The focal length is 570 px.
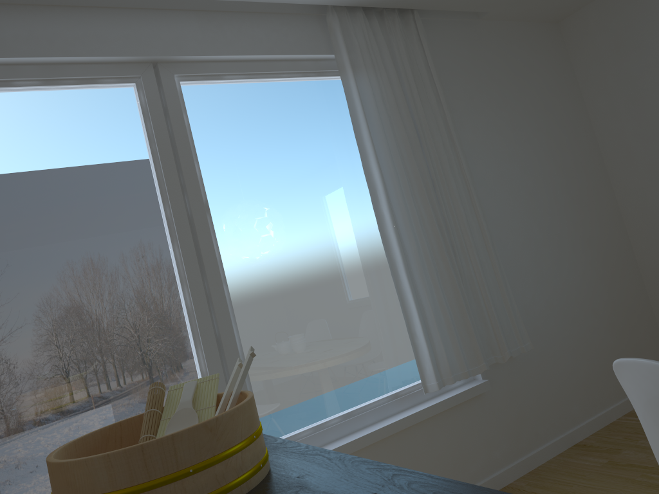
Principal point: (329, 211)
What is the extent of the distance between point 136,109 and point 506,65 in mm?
2476

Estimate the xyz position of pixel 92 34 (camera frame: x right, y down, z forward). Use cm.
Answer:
(-104, -78, 250)

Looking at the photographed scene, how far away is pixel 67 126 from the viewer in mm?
2447

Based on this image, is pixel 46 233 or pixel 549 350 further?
pixel 549 350

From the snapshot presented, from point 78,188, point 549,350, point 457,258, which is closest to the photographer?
point 78,188

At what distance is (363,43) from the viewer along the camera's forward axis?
10.4ft

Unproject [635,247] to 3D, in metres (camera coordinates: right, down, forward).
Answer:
(2.17, 0.26, 4.03)

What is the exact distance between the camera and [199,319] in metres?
2.49

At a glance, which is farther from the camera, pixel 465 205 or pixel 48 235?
pixel 465 205

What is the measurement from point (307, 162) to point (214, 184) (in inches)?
20.9

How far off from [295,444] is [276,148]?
193 cm

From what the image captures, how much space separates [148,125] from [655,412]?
7.27ft

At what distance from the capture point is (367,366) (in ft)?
9.45

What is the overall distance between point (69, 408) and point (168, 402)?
4.02 feet

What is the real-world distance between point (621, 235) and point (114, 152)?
3.39 metres

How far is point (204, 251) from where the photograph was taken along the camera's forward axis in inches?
101

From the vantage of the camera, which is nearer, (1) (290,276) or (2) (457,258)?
(1) (290,276)

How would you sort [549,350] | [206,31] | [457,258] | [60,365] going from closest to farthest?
1. [60,365]
2. [206,31]
3. [457,258]
4. [549,350]

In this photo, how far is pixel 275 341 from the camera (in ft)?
8.77

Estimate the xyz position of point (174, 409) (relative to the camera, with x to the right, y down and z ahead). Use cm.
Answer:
(-33, 42, 120)

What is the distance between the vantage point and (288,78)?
3.06m

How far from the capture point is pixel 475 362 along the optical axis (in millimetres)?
2937

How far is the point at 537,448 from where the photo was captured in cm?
318
